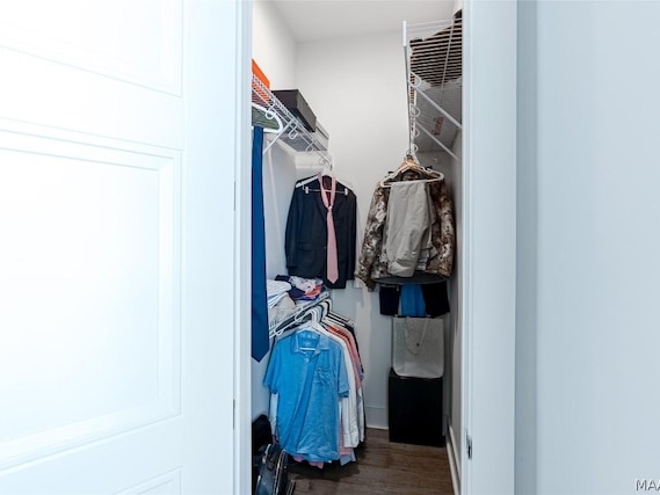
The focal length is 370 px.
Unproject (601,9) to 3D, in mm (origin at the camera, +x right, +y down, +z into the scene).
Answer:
(359, -314, 481)

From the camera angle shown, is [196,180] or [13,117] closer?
[13,117]

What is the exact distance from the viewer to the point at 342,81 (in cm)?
293

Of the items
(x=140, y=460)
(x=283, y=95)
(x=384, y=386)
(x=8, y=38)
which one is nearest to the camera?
(x=8, y=38)

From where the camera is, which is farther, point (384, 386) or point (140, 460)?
point (384, 386)

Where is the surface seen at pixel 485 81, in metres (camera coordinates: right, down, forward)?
(0.31, -0.33, 0.74)

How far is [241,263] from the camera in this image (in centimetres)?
97

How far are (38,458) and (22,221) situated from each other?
44cm

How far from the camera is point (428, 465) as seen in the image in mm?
2297

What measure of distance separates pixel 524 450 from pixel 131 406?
836 mm

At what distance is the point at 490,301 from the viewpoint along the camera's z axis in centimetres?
75

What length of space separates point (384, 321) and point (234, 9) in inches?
92.4

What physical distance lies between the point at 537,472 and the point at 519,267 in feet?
1.28

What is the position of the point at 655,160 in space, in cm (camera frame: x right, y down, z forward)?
(34, -9, 37)

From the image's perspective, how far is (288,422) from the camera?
2112 millimetres

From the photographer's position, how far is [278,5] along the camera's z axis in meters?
2.49

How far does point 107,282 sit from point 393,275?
177 cm

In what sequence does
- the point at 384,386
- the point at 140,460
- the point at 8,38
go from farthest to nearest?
the point at 384,386 → the point at 140,460 → the point at 8,38

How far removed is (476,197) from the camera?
760mm

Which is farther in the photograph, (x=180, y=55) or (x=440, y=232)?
(x=440, y=232)

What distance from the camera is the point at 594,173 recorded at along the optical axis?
0.51 m

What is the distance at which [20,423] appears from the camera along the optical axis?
0.70 metres

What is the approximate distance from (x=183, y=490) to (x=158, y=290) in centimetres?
48
